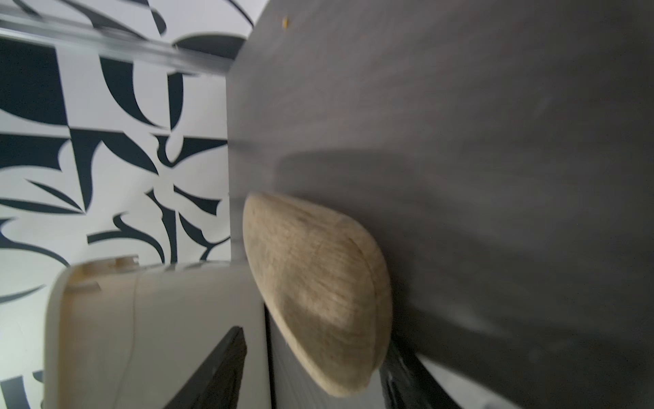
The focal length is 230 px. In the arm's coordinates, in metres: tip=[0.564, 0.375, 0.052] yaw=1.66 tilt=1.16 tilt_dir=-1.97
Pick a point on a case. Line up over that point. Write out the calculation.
Case: at (310, 293)
Going straight down, the gripper lands at: (362, 324)
Offset right in the image ≈ 0.004 m
Offset up in the image ≈ 0.019 m
Image right, in the arm's axes = (cos(yaw), sin(yaw)) = (cos(1.66), sin(1.66)) = (-0.089, 0.996)
Image up, in the arm's axes = (-sin(yaw), cos(yaw)) = (-0.996, -0.089)
Move = offset right × image right + offset up × image up = 0.004 × (-0.089, 0.996) + 0.019 × (-0.996, -0.089) = (-0.019, 0.002) m
Target = tip + move = (0.564, 0.375) + (-0.019, 0.002) = (0.545, 0.377) m
Distance to move = √((-0.019)² + 0.002²) = 0.019 m
Already lined up (within 0.02 m)? 0.019 < 0.02, so yes
